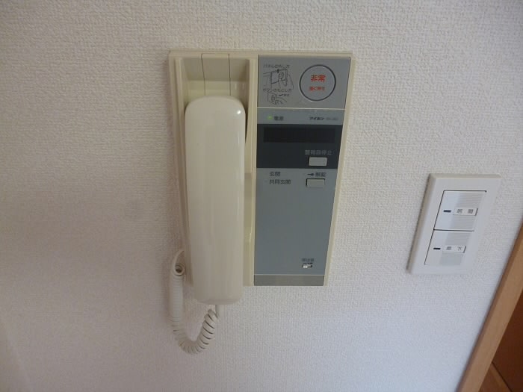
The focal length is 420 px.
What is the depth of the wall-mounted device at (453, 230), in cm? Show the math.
Edge pixels: (465, 174), (441, 274)
Physical span ≈ 10.7 cm
Apparent span = √((465 - 441)² + (274 - 174)²) = 103 px
Depth = focal length × physical span / apparent span = 420 × 10.7 / 103 = 43.6 cm
